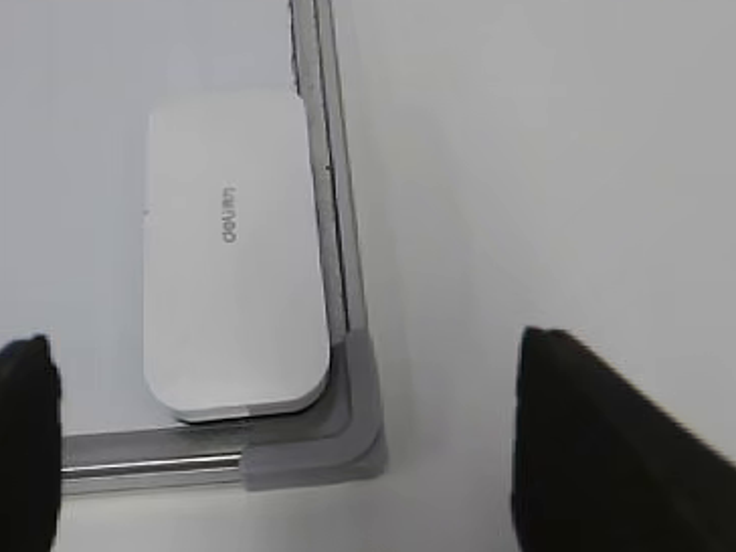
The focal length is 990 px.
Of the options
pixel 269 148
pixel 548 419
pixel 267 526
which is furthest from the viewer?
pixel 269 148

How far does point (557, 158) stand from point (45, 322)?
0.210 metres

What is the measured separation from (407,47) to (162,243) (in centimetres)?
15.0

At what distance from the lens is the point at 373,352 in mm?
347

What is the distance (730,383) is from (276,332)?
0.512ft

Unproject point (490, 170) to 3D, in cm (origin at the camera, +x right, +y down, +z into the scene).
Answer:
(4.9, -4.2, 40.2)

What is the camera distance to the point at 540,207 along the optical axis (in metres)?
0.393

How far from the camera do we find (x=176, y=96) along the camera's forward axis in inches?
15.68

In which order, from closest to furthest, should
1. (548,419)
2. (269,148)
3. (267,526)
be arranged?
(548,419) → (267,526) → (269,148)

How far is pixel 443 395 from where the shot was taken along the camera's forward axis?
352 millimetres

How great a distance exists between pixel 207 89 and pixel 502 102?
0.126 metres

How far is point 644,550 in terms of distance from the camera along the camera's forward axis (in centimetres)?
8.7

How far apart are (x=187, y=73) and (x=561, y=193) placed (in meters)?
0.166

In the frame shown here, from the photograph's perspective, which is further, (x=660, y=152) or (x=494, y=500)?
(x=660, y=152)

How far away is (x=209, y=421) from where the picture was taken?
0.337 meters

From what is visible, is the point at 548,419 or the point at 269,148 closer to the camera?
the point at 548,419

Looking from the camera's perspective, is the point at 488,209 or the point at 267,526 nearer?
the point at 267,526

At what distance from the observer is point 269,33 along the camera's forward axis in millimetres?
430

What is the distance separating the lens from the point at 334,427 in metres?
0.333

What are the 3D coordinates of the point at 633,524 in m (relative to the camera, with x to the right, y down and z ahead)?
(0.022, 0.021, 0.089)

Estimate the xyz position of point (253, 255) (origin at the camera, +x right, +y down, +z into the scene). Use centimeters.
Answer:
(-4.2, -0.7, 36.1)

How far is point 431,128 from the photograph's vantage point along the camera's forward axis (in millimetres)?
413

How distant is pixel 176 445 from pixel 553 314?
14.2cm
